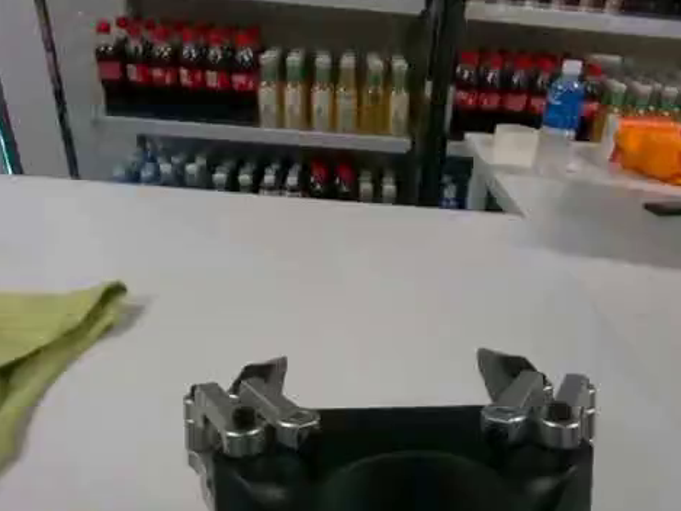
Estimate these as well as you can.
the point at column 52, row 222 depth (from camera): 58.4 centimeters
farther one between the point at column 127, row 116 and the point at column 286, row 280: The point at column 127, row 116
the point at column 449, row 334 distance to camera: 41.4 centimeters
